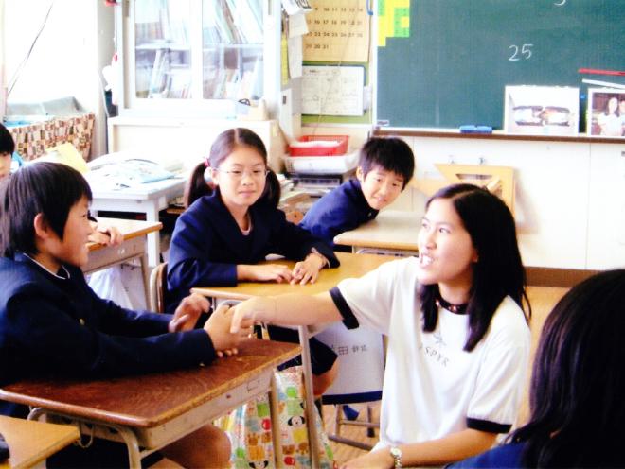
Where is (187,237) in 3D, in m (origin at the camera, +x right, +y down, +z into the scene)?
(-0.36, 0.01, 2.66)

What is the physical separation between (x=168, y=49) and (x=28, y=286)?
12.4ft

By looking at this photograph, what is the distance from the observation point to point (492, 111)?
5199 mm

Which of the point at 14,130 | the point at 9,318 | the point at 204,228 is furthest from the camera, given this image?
the point at 14,130

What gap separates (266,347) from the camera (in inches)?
80.5

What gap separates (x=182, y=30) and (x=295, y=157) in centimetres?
100

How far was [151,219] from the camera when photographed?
427 centimetres

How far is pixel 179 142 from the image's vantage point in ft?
16.8

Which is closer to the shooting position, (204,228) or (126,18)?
(204,228)

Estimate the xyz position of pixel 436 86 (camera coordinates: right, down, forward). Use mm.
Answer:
(712, -854, 5258)

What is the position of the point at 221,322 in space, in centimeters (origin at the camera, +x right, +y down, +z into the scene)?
(-20, 19, 195)

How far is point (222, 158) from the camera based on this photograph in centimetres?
278

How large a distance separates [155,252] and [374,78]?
1934mm

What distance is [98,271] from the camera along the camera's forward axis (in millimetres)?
3295

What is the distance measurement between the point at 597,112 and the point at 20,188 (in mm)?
3828

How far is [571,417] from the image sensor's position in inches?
40.0

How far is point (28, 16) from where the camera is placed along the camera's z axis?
5023 mm

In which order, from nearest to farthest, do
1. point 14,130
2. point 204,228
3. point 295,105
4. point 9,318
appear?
point 9,318
point 204,228
point 14,130
point 295,105

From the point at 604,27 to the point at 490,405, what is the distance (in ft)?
12.4

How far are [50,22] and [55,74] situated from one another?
296 millimetres

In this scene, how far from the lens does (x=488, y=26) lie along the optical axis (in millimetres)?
5113

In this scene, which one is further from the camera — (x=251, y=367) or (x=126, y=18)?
(x=126, y=18)
